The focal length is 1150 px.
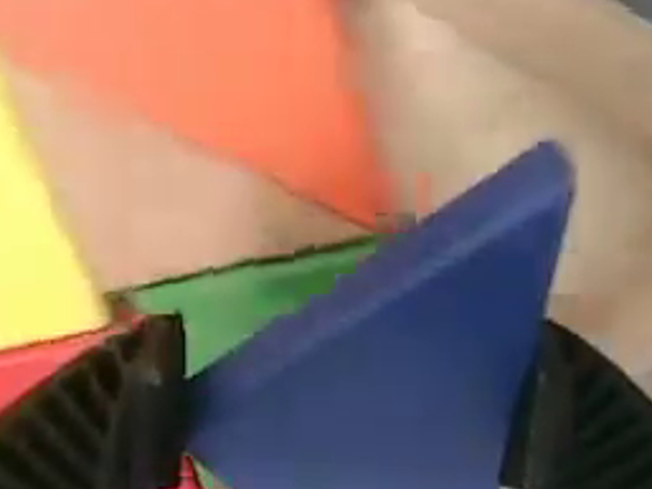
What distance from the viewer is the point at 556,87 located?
140mm

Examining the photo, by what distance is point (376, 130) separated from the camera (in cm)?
14.4

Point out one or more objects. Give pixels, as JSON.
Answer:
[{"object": "blue triangle", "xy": [386, 404]}]

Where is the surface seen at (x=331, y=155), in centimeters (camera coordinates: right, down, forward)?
(0.1, -1.1, 14.0)

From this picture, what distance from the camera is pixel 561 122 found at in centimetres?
14.4

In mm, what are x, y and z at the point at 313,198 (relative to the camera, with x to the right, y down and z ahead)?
(-2, -6, 145)

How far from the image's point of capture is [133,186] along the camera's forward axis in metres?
0.145

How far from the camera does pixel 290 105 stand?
5.38 inches

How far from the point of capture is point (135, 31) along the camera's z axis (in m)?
0.132

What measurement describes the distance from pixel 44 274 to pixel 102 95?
2.7 cm

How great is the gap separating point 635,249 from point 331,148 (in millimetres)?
46

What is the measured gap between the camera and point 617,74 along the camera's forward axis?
0.139 m

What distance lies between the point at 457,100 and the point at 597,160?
2.0 cm

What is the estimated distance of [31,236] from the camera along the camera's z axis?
0.147 m
